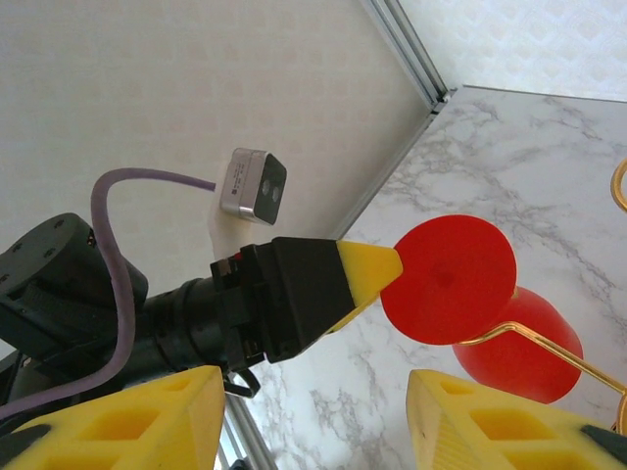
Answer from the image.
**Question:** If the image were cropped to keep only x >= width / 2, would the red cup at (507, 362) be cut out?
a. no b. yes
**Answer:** a

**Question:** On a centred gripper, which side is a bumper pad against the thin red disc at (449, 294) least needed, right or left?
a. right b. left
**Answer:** b

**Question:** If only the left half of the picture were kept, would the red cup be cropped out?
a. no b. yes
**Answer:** b

